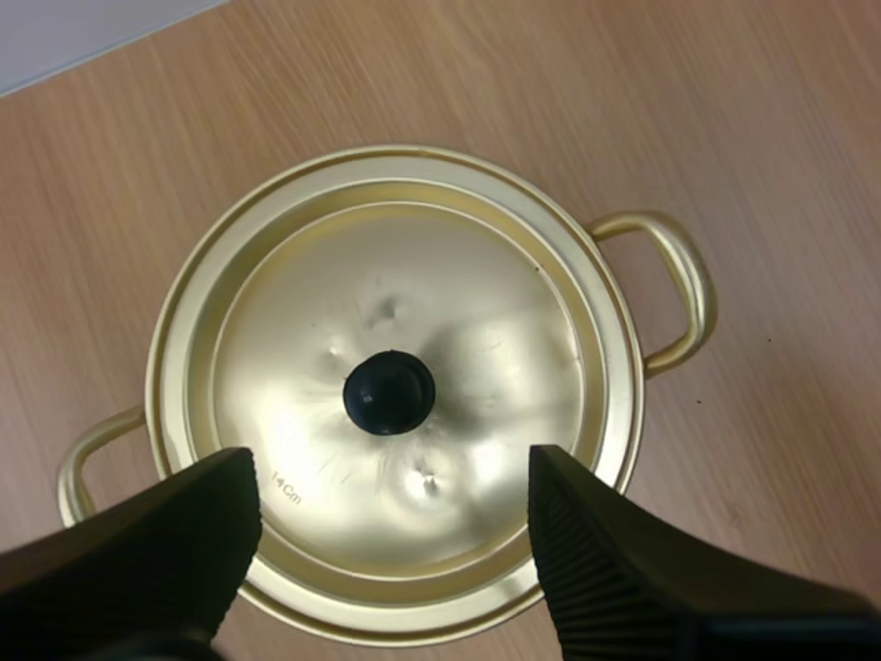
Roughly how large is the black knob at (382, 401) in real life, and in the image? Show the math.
True size: about 2.8 cm
Edge pixels: (357, 426), (422, 362)
Size in pixels = sqrt((422 - 357)^2 + (426 - 362)^2) = 91 px
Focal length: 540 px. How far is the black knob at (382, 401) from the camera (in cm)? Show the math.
Distance = focal length * true size / size in pixels = 540 * 2.8 / 91 = 16.6 cm
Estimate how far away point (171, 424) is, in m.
0.185
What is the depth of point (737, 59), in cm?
25.5
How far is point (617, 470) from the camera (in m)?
0.177
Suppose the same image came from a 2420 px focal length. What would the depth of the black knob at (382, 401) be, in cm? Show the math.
Distance = focal length * true size / size in pixels = 2420 * 2.8 / 91 = 74.5 cm
